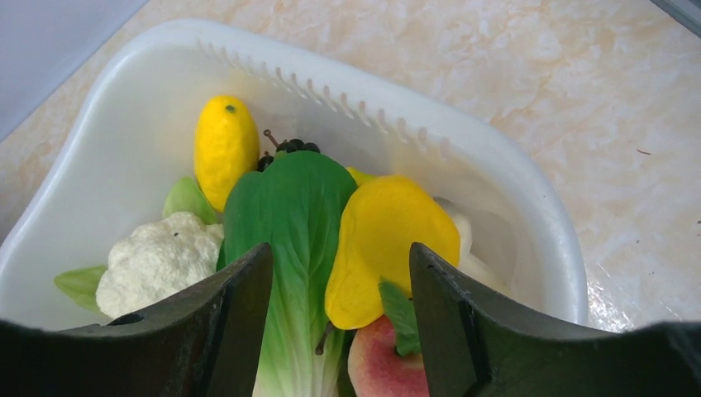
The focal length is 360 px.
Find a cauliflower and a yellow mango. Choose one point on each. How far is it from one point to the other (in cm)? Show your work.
Cauliflower: at (158, 260), depth ≈ 28.1 cm
Yellow mango: at (392, 243), depth ≈ 17.9 cm
Difference in the image plane ≈ 17.5 cm
Depth difference = 28.1 − 17.9 = 10.2 cm
Straight-line distance = √(difference in the image plane² + depth difference²) = √(17.5² + 10.2²) = 20.3 cm
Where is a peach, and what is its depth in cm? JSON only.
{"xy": [384, 364], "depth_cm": 18.5}
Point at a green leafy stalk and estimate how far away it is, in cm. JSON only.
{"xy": [290, 215], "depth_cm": 21.6}
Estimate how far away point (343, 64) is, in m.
0.188
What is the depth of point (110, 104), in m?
0.270
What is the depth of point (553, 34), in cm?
29.9
